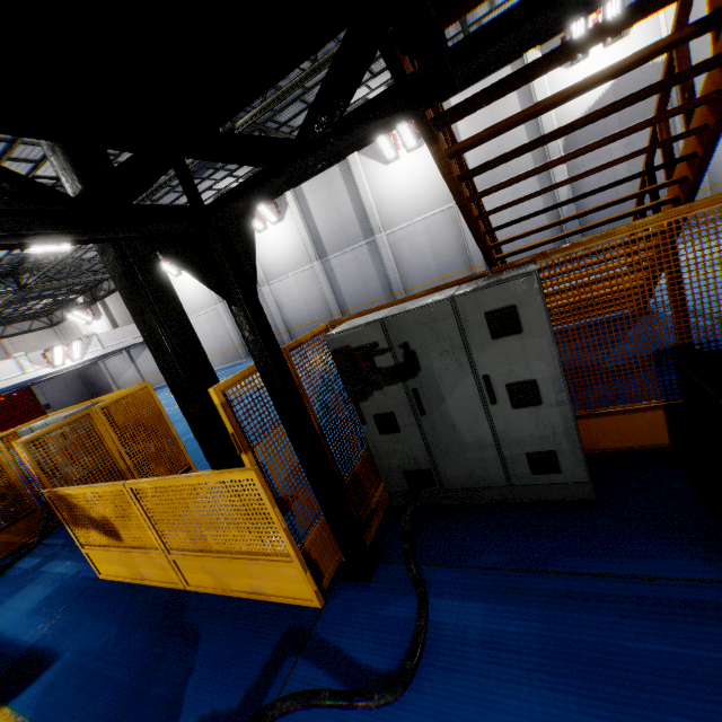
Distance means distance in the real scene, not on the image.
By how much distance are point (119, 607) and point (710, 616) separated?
5.73 metres

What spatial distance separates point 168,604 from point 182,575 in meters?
0.33

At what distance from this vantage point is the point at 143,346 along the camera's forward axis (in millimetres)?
28891

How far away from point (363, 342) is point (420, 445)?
1.25 metres

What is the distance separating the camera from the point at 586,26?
12.3 m

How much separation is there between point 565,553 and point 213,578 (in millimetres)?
3520

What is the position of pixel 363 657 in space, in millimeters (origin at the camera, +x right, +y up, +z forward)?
(21, -2256, 2750)

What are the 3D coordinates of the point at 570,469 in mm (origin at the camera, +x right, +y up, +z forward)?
(1910, -994, 3295)

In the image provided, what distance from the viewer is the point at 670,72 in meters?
3.66

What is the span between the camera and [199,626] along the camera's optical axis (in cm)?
364

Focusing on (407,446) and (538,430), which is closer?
(538,430)

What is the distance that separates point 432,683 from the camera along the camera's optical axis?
95.3 inches

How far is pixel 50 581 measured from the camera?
5.64 meters

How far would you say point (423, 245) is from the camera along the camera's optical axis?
17.6 metres

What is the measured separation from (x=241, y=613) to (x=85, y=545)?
3075 millimetres

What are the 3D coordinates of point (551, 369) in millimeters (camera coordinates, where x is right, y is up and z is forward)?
(1605, -71, 3049)

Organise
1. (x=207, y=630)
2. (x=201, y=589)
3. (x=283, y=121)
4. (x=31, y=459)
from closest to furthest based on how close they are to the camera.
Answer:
(x=207, y=630) → (x=201, y=589) → (x=31, y=459) → (x=283, y=121)

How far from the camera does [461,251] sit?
17047 millimetres

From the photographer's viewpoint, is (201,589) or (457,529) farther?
(201,589)

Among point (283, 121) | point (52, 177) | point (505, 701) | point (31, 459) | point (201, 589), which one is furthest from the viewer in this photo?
point (283, 121)

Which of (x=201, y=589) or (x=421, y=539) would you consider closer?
(x=421, y=539)

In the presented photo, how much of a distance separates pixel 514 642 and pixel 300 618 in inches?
72.8

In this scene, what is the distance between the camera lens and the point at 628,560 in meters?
2.71
